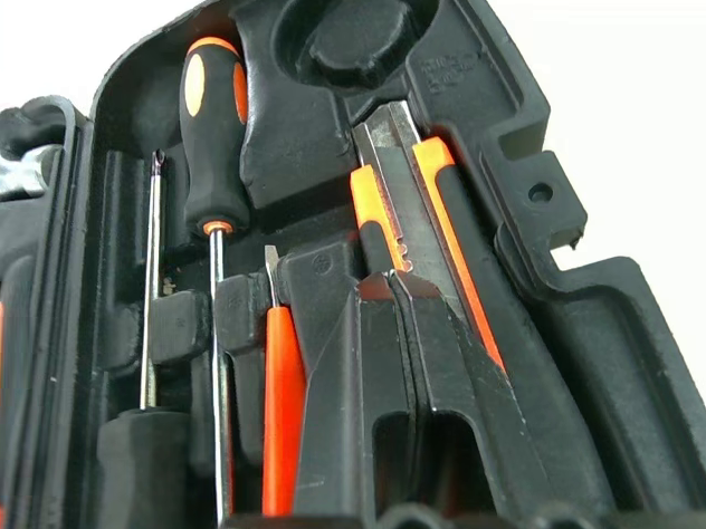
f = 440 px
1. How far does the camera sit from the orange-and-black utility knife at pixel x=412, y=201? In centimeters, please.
approximately 11.8 centimeters
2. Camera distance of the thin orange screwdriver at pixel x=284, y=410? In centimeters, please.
approximately 10.3 centimeters
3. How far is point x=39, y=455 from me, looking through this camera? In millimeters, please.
approximately 117 millimeters
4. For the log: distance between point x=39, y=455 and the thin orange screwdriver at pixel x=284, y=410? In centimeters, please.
approximately 7.2 centimeters
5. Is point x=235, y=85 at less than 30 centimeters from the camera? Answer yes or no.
yes
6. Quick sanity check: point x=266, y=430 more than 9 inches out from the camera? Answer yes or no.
no
